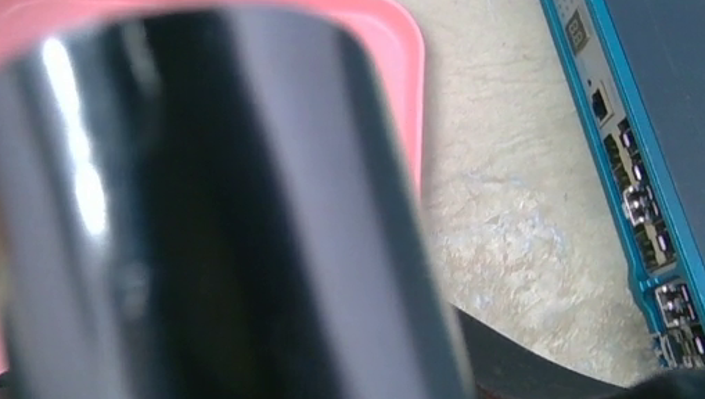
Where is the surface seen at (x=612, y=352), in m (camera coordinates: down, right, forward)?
(0.060, 0.101, 0.243)

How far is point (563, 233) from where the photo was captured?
0.260 m

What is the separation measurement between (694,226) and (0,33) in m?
0.311

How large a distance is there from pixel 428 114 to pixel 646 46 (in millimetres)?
89

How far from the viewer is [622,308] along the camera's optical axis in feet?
0.819

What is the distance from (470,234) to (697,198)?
0.269 feet

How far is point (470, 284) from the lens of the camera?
251 mm

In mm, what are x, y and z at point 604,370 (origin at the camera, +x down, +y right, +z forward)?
(66, 97, 241)

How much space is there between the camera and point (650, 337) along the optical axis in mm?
242

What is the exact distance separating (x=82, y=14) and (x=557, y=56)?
231 mm

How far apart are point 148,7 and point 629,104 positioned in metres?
0.224

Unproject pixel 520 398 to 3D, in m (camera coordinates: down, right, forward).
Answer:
(0.024, 0.020, 0.073)

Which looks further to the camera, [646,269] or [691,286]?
[646,269]

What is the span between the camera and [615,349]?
0.800 ft

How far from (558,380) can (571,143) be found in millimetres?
208

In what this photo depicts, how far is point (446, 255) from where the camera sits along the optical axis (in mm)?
254

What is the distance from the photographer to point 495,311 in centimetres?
24.7

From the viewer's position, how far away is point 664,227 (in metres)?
0.227

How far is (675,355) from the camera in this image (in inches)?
8.84
